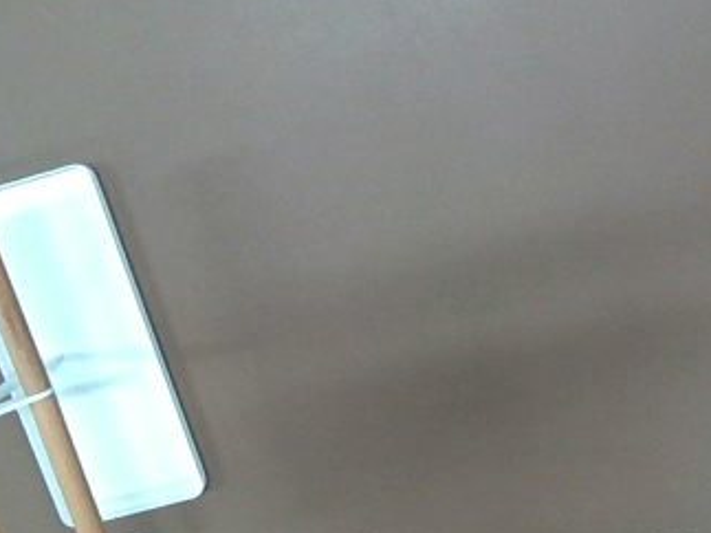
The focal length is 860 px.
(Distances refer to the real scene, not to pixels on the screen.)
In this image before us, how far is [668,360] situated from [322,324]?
0.760 ft

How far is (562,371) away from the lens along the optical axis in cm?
56.3

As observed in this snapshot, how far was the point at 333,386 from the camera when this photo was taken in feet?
1.925

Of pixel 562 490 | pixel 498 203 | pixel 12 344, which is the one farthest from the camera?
pixel 562 490

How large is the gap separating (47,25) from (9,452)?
0.968ft

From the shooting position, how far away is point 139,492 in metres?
0.625

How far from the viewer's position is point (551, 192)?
0.536 meters

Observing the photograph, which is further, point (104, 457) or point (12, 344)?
point (104, 457)

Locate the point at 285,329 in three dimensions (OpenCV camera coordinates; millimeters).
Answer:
(-45, 42, 582)

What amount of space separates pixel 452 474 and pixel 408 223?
0.178 metres

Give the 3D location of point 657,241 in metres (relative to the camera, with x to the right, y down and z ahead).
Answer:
(0.195, -0.016, 0.534)

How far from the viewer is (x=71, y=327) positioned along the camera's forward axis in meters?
0.603

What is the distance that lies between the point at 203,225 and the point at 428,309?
15.7 centimetres

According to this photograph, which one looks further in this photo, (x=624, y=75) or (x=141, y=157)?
(x=141, y=157)

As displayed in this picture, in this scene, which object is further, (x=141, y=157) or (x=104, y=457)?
(x=104, y=457)

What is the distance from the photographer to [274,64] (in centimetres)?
54.3

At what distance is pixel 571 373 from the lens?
1.844 ft

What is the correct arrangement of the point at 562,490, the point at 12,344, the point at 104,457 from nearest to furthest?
1. the point at 12,344
2. the point at 562,490
3. the point at 104,457

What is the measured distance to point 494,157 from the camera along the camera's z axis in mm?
537

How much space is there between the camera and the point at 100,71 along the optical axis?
56.0 cm

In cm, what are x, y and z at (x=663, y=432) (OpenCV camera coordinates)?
(21.0, 11.3, 56.3)

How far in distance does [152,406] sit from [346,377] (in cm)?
13.5

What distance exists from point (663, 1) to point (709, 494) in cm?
33.3
